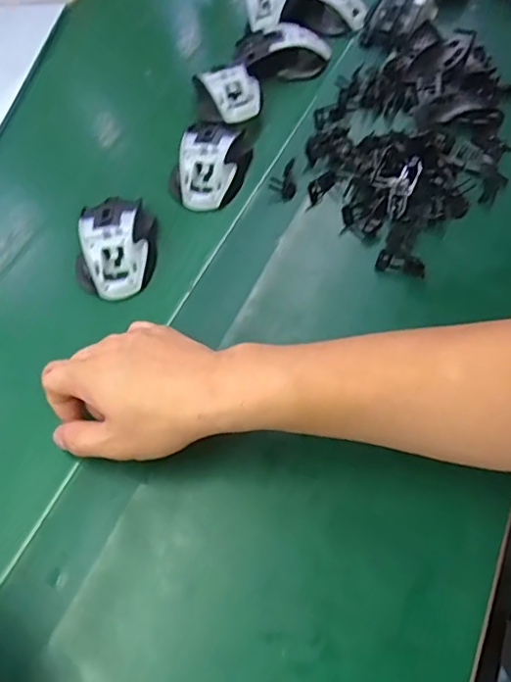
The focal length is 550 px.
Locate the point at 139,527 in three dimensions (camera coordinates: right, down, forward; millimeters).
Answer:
(-82, 132, 389)

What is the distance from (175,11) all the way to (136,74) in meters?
0.150

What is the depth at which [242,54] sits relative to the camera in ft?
2.096

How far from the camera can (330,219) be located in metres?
0.533

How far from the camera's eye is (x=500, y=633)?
40.3 cm

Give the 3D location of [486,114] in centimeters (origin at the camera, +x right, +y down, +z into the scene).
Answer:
(24.3, -23.9, 57.7)

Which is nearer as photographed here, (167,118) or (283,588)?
(283,588)

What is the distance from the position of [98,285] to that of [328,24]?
1.479 feet

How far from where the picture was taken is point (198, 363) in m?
0.369

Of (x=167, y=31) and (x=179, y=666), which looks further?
(x=167, y=31)

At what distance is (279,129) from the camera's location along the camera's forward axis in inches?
25.71

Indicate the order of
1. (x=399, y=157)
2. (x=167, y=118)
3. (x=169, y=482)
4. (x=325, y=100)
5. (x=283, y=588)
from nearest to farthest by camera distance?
(x=283, y=588) < (x=169, y=482) < (x=399, y=157) < (x=325, y=100) < (x=167, y=118)

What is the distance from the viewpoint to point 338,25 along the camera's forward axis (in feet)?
2.212

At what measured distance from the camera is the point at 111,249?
1.621 feet

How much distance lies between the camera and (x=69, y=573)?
37.3cm

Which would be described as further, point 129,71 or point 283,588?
point 129,71

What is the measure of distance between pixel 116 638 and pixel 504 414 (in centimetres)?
28.1

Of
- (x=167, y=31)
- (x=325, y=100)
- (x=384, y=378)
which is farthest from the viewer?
(x=167, y=31)

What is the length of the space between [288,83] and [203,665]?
1.949 feet

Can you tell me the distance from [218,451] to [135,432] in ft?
0.246

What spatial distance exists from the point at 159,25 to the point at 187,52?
8.3 centimetres

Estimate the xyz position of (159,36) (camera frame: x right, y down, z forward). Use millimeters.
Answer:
(-191, -602, 1084)

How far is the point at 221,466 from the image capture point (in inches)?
15.99
